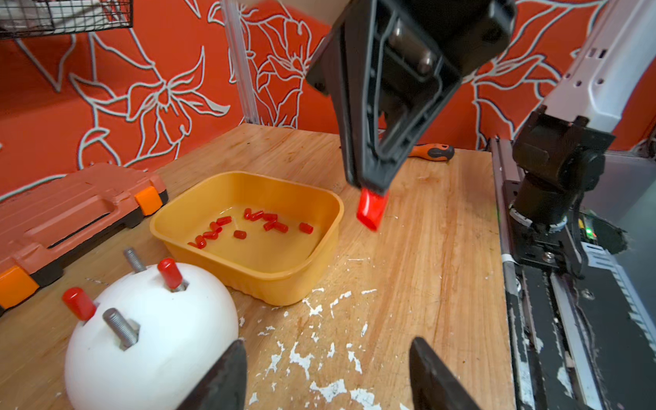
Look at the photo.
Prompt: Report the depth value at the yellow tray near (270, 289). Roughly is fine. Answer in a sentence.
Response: It's about 275 millimetres away.

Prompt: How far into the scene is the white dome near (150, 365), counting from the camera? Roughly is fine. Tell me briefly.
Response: Maybe 167 millimetres.

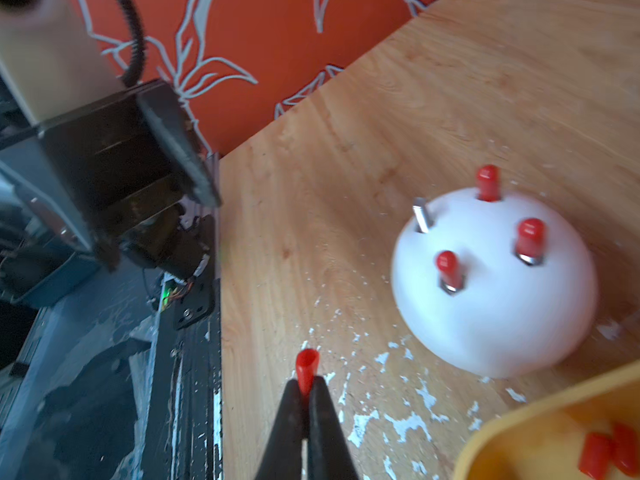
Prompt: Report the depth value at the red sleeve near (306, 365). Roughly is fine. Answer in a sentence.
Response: It's about 95 millimetres away.

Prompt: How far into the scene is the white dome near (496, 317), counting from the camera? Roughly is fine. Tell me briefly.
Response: Maybe 161 millimetres.

